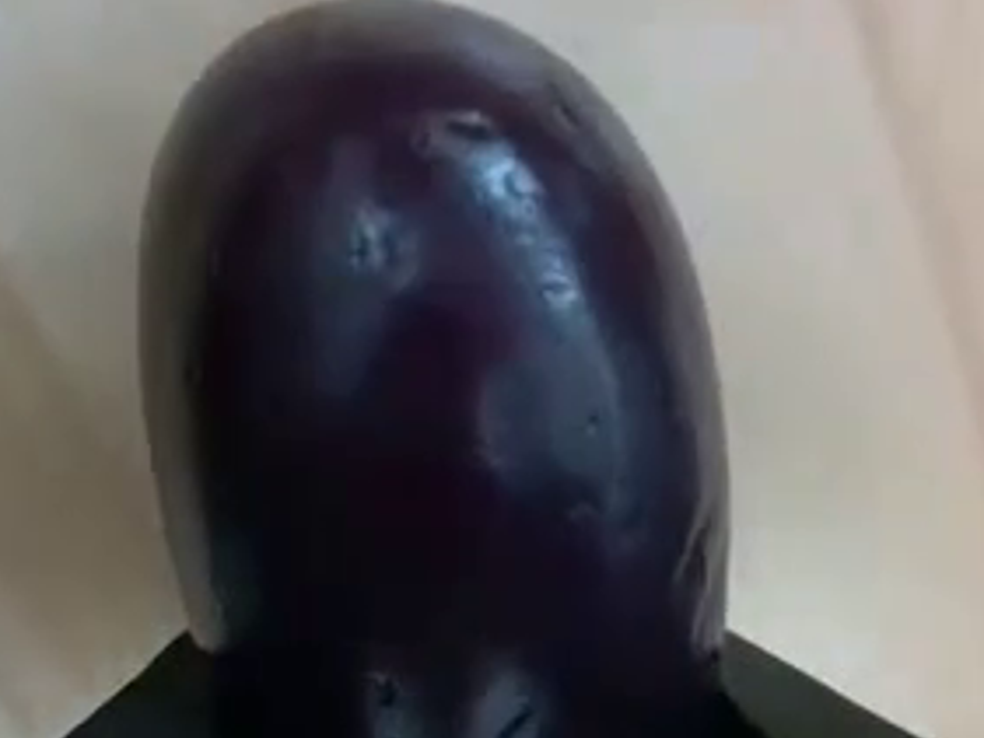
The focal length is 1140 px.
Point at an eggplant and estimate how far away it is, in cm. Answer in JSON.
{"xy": [432, 369], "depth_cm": 6.9}
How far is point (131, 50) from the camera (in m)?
0.106
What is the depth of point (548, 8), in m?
0.109
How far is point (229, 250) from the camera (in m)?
0.071
